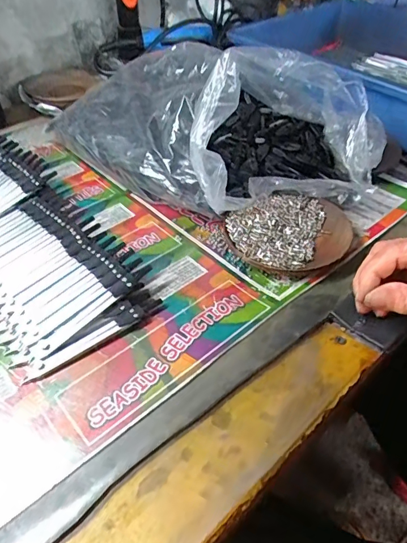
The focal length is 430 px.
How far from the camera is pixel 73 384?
1.003ft

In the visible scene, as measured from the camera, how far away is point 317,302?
35.3cm

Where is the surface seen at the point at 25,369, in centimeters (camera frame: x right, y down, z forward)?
(-12.9, 7.1, 31.1)

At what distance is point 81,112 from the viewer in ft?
1.64

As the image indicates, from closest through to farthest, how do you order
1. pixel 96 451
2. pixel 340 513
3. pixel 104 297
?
pixel 96 451 → pixel 104 297 → pixel 340 513

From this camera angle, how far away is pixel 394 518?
82.7 cm

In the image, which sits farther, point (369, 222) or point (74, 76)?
point (74, 76)

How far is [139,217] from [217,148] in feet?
0.40

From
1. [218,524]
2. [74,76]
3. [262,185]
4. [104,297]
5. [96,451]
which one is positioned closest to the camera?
[218,524]

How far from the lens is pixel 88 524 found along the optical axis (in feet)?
0.79

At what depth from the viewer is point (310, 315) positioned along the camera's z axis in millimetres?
341

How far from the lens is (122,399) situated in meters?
0.29

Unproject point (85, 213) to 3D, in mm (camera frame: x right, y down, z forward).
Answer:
(-125, -62, 455)

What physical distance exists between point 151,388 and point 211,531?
96mm

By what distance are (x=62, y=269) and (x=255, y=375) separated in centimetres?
18.7

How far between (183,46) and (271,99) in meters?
0.12

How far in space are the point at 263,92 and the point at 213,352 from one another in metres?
0.28

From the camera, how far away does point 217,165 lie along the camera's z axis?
0.38 meters

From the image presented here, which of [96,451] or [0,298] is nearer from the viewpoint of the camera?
[96,451]

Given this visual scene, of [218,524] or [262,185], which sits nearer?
[218,524]

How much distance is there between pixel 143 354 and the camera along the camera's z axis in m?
0.32

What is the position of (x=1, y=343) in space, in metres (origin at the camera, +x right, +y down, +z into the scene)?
(-0.154, 0.055, 0.329)

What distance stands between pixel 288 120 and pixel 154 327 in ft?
0.96
